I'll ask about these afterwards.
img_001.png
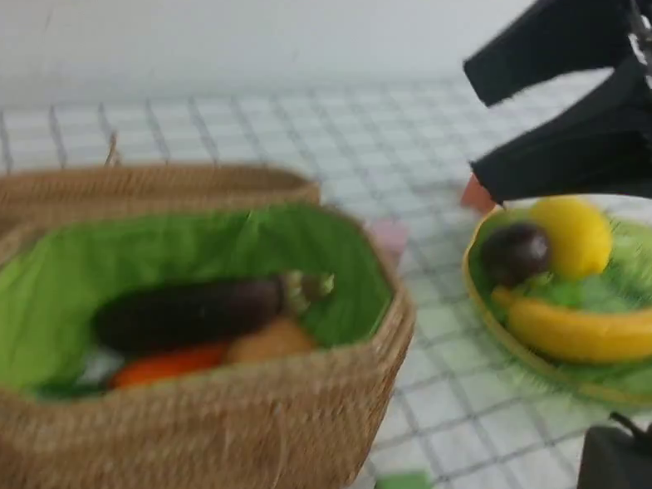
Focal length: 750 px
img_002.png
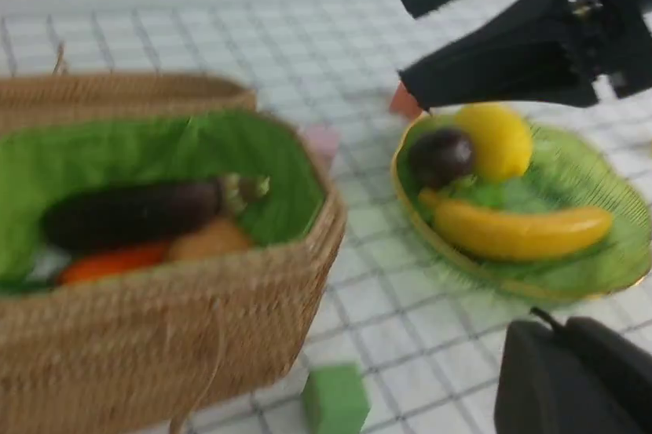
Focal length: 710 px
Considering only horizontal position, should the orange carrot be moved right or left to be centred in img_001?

right

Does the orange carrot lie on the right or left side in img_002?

left

